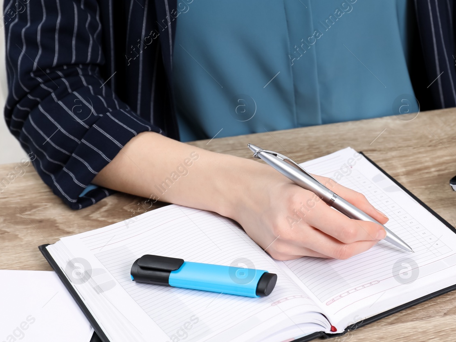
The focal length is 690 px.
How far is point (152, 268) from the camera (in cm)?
44.3
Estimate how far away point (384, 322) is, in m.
0.44
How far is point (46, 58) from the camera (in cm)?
57.2
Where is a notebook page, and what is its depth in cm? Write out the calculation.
Position in the image: (183, 311)
Edges: (50, 252), (329, 327)
Span in pixels = √((329 - 50)² + (327 - 252)²) = 289 px
True span ≈ 18.0 cm
Depth = focal length · true span / span in pixels = 690 · 18.0 / 289 = 43.0 cm
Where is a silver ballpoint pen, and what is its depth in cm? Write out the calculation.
Position in the image: (320, 190)
Edges: (248, 144), (412, 250)
Span in pixels = √((412 - 248)² + (250 - 144)²) = 195 px
True span ≈ 13.4 cm
Depth = focal length · true span / span in pixels = 690 · 13.4 / 195 = 47.4 cm
